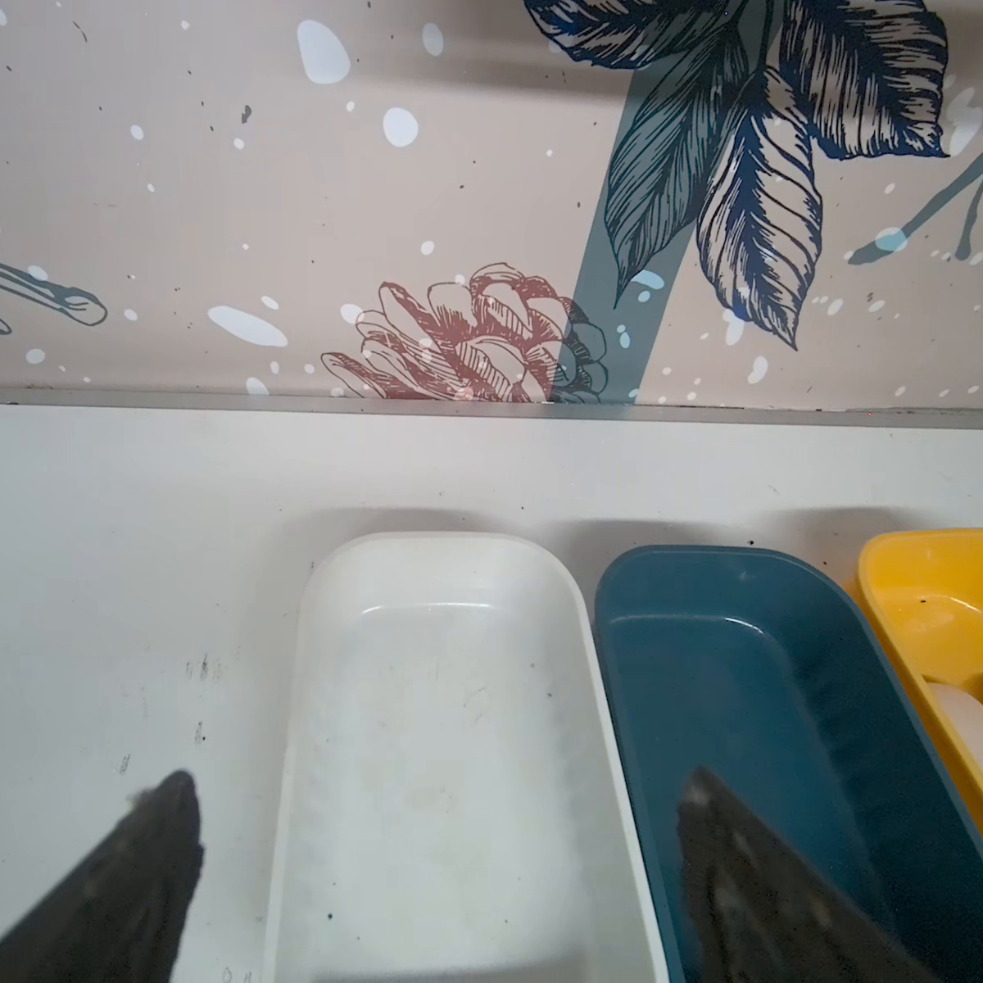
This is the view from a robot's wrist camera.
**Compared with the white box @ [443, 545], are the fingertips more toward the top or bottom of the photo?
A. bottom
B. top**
A. bottom

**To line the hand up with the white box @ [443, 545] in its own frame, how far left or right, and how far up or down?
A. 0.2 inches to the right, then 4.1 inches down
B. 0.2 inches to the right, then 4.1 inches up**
A. 0.2 inches to the right, then 4.1 inches down

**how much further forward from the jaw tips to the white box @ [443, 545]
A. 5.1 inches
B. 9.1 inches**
B. 9.1 inches

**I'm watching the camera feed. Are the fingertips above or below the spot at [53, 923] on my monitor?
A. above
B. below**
A. above

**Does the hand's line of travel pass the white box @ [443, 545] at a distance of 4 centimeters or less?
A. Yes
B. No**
B. No

